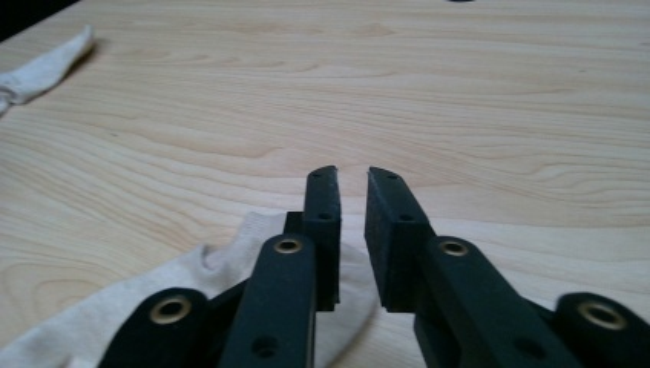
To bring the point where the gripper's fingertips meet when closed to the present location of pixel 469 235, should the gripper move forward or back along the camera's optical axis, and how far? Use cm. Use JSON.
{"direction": "forward", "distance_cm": 4.2}

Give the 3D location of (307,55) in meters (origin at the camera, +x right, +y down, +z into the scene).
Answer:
(-0.015, -0.110, 0.286)

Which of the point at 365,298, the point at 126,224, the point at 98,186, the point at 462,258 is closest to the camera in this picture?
the point at 462,258

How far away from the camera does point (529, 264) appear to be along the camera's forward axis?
0.141 metres

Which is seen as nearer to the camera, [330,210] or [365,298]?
[330,210]

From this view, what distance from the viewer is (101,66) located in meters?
0.341

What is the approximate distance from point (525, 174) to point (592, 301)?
5.11 inches

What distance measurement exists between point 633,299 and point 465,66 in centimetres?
17.3

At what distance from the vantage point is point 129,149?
0.785 ft

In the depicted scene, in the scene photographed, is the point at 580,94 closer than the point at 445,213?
No

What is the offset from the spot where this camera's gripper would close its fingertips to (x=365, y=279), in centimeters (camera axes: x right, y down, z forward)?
(0.9, 3.5, 3.2)

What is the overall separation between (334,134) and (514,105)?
11.3 cm

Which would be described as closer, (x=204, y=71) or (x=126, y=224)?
(x=126, y=224)

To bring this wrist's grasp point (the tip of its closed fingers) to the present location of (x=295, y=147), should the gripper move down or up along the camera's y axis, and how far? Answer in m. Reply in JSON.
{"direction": "up", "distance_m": 0.029}

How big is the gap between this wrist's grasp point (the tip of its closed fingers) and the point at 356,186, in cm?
7.2

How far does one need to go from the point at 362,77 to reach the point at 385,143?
7.6 cm

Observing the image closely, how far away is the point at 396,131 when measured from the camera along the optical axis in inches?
8.19

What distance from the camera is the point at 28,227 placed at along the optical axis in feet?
0.667

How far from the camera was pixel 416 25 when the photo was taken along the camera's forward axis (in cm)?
29.3

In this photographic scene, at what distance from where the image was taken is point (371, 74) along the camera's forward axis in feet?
0.829

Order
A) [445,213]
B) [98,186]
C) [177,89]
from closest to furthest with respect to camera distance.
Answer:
[445,213] < [98,186] < [177,89]

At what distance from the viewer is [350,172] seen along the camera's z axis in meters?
0.191

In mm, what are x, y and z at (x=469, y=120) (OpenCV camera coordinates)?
(89, -39, 204)

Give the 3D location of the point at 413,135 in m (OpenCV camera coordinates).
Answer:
(0.054, -0.029, 0.203)

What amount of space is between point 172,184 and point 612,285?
22.6 cm

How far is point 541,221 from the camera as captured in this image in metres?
0.153

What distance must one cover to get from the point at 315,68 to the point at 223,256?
0.174 m
